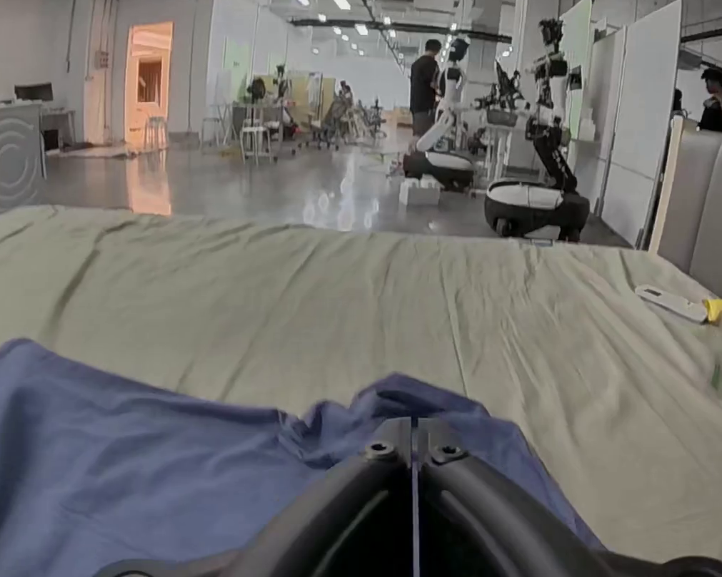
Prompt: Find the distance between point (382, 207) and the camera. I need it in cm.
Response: 331.6cm

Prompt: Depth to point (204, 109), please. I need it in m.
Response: 6.278m

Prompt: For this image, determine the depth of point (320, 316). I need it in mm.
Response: 578mm

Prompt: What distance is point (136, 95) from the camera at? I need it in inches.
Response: 248.0in

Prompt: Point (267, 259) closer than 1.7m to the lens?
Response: Yes

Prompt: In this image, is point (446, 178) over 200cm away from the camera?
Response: Yes

